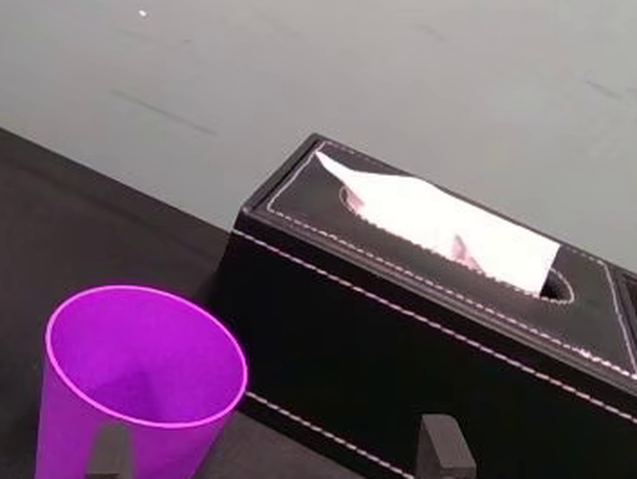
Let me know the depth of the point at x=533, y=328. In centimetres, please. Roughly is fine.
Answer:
I'd say 29cm.
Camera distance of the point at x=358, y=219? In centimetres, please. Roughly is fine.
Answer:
The camera is 32cm from the point at x=358, y=219.
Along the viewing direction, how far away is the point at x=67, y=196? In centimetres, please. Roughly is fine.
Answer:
The depth is 43cm.
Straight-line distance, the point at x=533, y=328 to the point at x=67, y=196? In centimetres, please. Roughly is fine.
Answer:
Close to 28cm.
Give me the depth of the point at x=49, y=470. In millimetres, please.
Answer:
Estimated at 215mm.
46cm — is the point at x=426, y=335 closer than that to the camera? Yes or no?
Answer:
Yes
